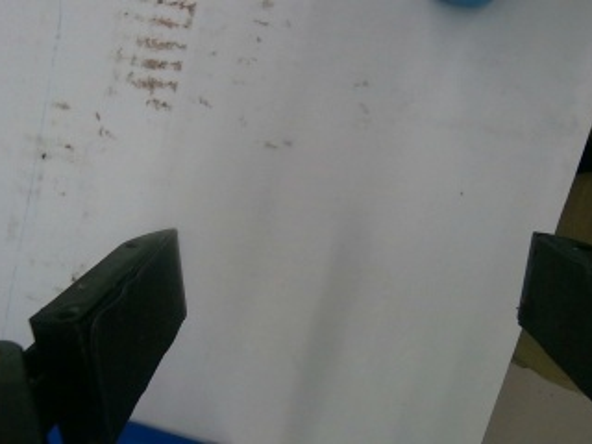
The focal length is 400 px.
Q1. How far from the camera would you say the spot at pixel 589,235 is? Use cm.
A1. 29.5 centimetres

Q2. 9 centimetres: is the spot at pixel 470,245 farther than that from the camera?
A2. yes

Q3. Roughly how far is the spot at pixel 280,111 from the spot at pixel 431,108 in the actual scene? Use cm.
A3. 8.2 centimetres

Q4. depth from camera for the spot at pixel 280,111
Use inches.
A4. 8.7 inches

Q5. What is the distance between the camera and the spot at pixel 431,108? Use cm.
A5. 21.1 centimetres

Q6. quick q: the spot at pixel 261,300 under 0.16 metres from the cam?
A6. no

